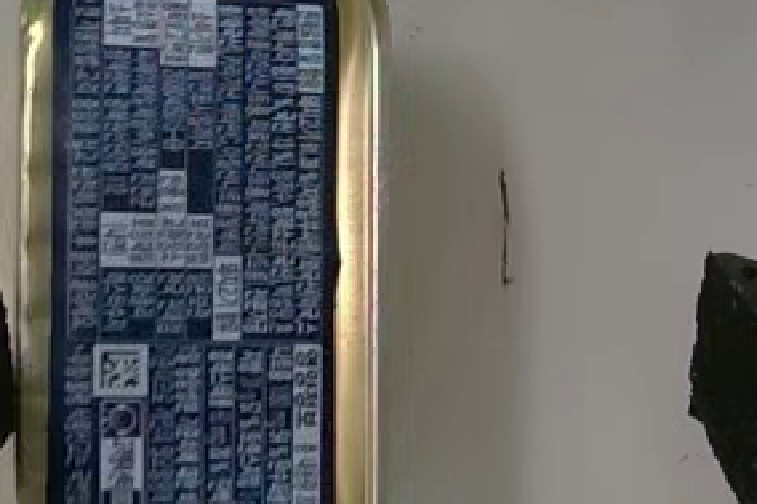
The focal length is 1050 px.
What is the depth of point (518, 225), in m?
0.219
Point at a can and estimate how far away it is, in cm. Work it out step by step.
Location: (206, 110)
Opposite edges: (20, 284), (380, 290)
Span in the image = √((380 - 20)² + (290 - 284)²) = 360 px
Physical span ≈ 4.9 cm
Distance from the camera = focal length · physical span / span in the image = 1050 · 4.9 / 360 = 14.3 cm
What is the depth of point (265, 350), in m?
0.147
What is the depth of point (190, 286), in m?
0.144
